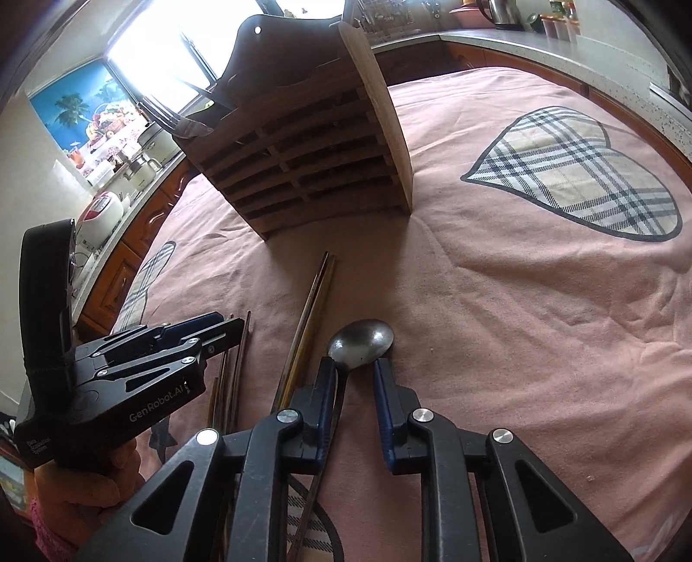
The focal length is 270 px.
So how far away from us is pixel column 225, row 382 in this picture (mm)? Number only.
160
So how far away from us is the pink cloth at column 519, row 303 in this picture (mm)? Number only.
114
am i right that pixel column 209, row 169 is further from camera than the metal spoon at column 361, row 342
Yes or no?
yes
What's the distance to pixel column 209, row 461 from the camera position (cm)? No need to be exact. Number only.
5
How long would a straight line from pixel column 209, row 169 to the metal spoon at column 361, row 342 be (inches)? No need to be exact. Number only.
7
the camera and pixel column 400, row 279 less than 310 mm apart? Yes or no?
yes
